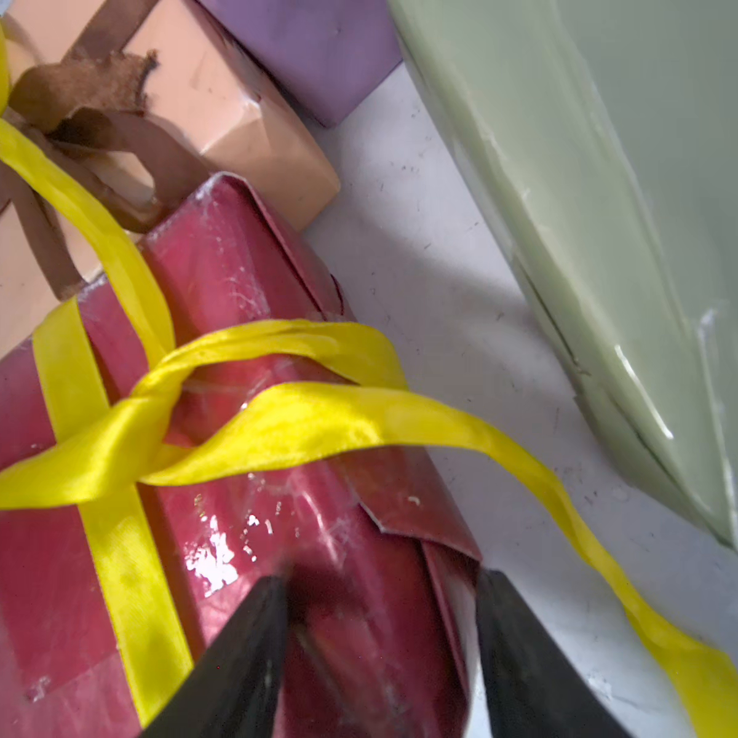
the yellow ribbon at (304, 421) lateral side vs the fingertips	left
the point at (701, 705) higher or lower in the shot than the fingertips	lower
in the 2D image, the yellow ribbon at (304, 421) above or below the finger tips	above
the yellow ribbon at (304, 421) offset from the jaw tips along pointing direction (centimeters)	1.2
